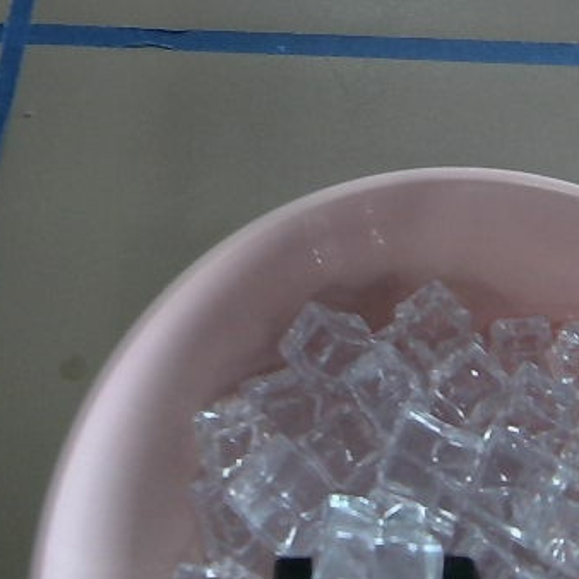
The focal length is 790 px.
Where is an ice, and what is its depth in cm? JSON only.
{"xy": [519, 340], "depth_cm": 24.8}
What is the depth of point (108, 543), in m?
0.208
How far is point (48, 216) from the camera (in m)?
0.310
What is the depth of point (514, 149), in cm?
31.3
